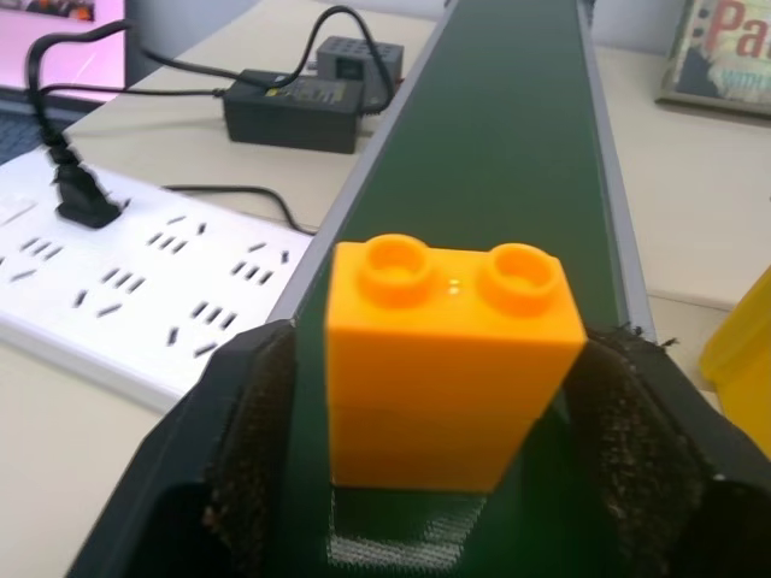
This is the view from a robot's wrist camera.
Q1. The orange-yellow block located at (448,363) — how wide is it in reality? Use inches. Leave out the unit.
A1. 1.4

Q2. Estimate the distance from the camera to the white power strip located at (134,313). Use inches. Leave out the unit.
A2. 6.7

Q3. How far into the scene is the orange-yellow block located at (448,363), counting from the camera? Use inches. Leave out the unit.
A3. 2.8

